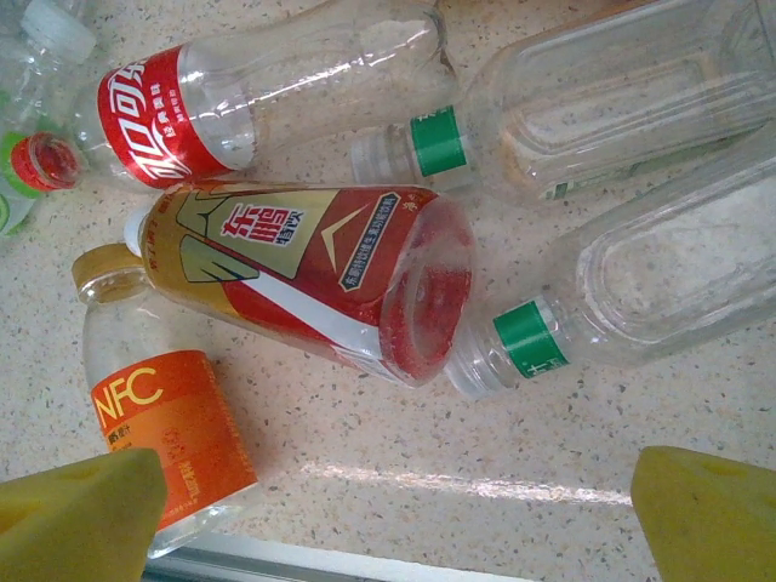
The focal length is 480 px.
What horizontal-and-vertical displacement aligns the gripper with the Coca-Cola bottle at (158, 109)? Round it.
Left 11 cm / up 5 cm

In the tool frame, what's the up-or-down component of the offset to the red-and-gold bottle at (290, 261) from the tool axis? Round it.
Up 1 cm

Approach-axis distance from fingertips to the orange-labelled bottle at (152, 417), please. Round it.
10 cm

